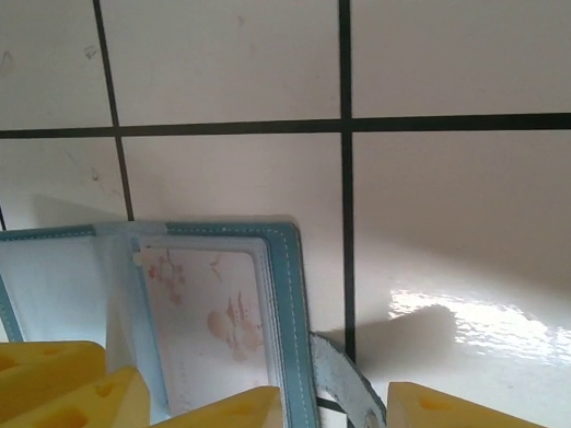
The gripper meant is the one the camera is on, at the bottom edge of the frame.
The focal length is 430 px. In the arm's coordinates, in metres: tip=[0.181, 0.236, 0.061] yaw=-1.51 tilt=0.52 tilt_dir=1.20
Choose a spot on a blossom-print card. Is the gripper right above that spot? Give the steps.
Blossom-print card: pixel (201, 291)
Going straight down, the gripper lands at: (407, 318)
Offset right in the image ≈ -0.078 m
Offset up in the image ≈ 0.001 m
Image right, in the arm's axes = (cos(yaw), sin(yaw)) = (cos(-1.51), sin(-1.51)) = (0.061, -0.998)
Image up, in the arm's axes = (-sin(yaw), cos(yaw)) = (0.998, 0.061)
Move = offset right × image right + offset up × image up = -0.078 × (0.061, -0.998) + 0.001 × (0.998, 0.061) = (-0.004, 0.078) m
Goal = tip + move = (0.181, 0.236) + (-0.004, 0.078) = (0.177, 0.314) m
Length of the move = √((-0.004)² + 0.078²) = 0.078 m
Lined up (within 0.02 m)? 0.078 ≥ 0.02, so no
